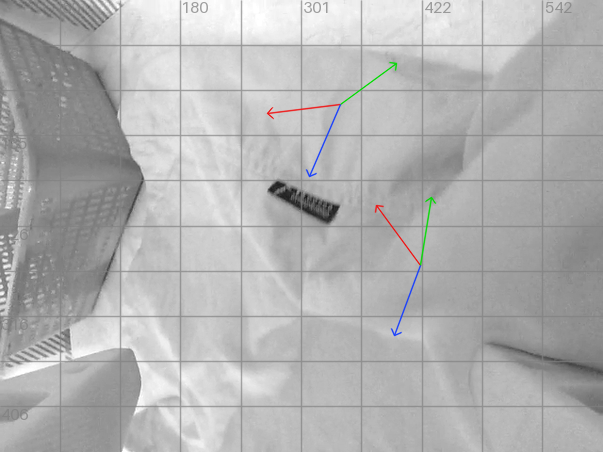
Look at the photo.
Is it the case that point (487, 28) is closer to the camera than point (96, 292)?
Yes
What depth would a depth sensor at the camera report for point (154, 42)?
335mm
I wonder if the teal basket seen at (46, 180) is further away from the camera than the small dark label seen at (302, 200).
Yes
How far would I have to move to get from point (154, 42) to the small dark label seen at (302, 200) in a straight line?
243mm
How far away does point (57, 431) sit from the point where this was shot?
65mm
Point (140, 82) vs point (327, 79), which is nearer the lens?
Point (327, 79)
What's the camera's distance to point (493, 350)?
84mm
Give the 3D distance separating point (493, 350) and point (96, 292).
487mm
